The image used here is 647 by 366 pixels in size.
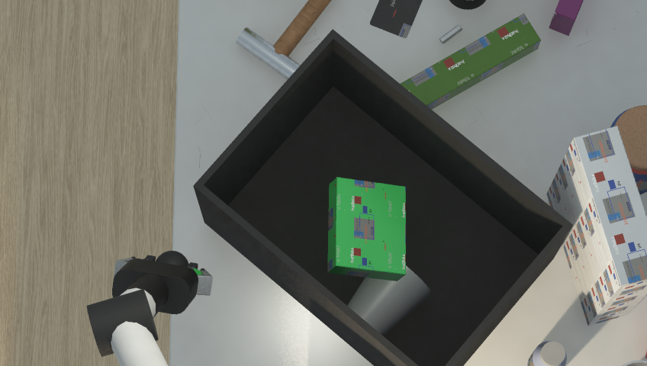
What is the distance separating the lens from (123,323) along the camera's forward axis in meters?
2.139

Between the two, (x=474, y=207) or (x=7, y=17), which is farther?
(x=7, y=17)

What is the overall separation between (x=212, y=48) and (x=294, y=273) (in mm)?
413

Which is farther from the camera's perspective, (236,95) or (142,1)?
(142,1)

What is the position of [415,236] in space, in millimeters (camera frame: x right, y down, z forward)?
(121, 71, 2626)

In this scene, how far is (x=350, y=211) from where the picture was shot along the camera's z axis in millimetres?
2506

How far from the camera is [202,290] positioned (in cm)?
237.9

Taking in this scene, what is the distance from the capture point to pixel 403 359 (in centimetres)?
237.2

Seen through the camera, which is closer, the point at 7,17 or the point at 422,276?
the point at 422,276

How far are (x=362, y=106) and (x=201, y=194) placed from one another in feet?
1.048

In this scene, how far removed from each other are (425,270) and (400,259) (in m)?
0.116

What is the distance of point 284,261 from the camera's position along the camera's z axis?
2.399 m

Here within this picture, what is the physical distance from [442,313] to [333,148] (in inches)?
10.38

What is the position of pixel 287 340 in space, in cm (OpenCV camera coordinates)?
(-4.7, 20.5, 259.9)

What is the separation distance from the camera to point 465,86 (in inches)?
104.34

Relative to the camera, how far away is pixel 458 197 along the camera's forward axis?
8.653ft

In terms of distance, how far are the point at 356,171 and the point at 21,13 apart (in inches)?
36.16

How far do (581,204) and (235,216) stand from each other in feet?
1.370

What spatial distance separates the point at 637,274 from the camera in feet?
7.578

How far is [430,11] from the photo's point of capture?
2698mm

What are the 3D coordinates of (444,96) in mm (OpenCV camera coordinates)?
(159, -114, 2636)
